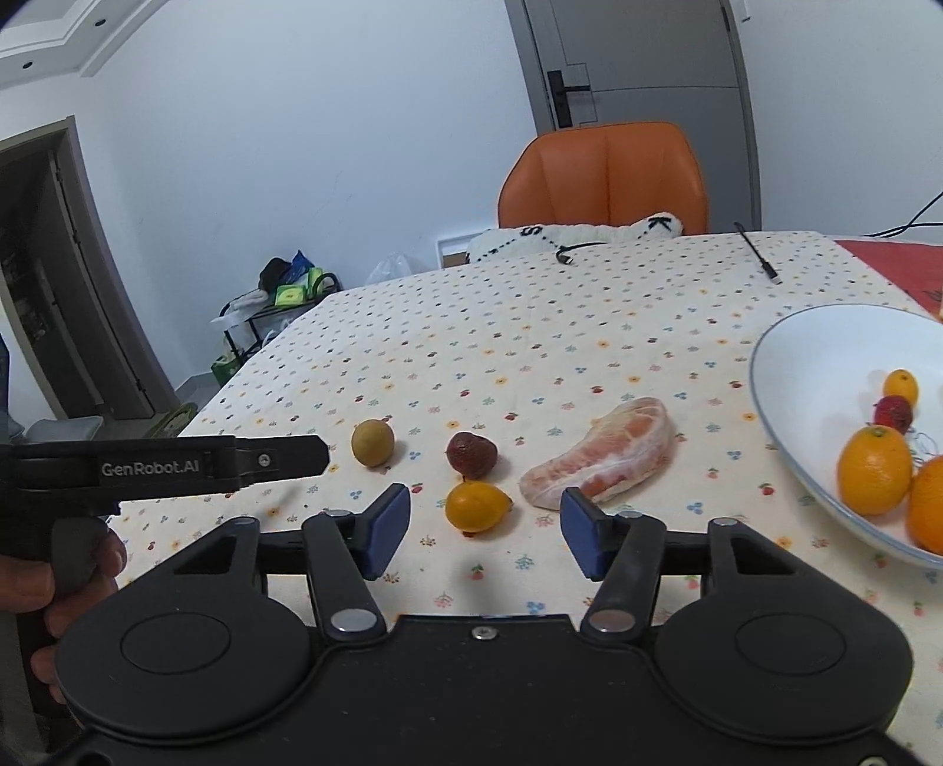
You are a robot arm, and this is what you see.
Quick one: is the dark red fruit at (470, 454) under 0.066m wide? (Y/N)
Y.

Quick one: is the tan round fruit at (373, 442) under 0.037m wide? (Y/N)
Y.

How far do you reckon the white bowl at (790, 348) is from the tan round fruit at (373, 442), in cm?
Approximately 24.8cm.

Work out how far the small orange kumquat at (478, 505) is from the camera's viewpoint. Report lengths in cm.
Approximately 19.0cm.

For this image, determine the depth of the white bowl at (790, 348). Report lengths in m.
Approximately 0.207m.

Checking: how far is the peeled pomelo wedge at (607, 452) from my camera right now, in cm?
Approximately 19.5cm.

